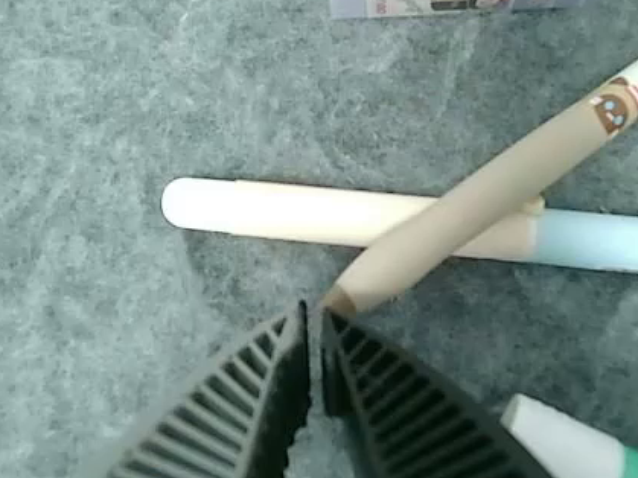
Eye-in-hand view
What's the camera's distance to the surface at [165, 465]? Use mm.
I'd say 92 mm.
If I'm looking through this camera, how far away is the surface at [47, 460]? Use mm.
166 mm from the camera.
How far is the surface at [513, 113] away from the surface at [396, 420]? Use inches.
That's roughly 3.6 in.
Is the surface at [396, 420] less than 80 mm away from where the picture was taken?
No
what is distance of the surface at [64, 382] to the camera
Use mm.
Estimated at 169 mm.
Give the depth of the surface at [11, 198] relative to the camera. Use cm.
Close to 17.8 cm.
